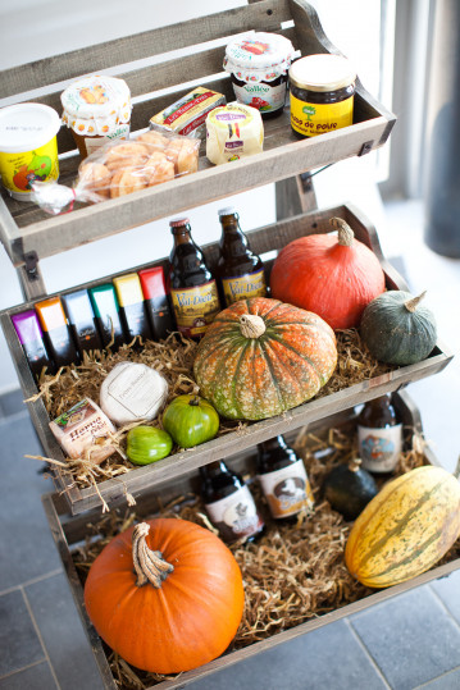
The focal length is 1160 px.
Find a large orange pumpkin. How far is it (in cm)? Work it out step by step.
Position in the image: (165, 595)
Edges: (89, 575), (241, 616)
Apparent size = sqrt((241 - 89)**2 + (616 - 575)**2) = 157 px
Physical size ~ 20.7 cm
Depth = focal length * physical size / apparent size = 1160 * 20.7 / 157 = 152.9 cm
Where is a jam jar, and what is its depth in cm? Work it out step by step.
Position in the image: (260, 71)
Edges: (254, 32), (265, 118)
Apparent size = sqrt((265 - 254)**2 + (118 - 32)**2) = 87 px
Physical size ~ 10.7 cm
Depth = focal length * physical size / apparent size = 1160 * 10.7 / 87 = 142.7 cm
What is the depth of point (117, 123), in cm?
138.9
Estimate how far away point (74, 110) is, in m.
1.366
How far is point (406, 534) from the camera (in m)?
1.606
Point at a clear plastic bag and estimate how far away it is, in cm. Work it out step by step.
Position in the image: (122, 170)
Edges: (35, 201), (199, 142)
Apparent size = sqrt((199 - 35)**2 + (201 - 142)**2) = 174 px
Physical size ~ 20.6 cm
Depth = focal length * physical size / apparent size = 1160 * 20.6 / 174 = 137.3 cm
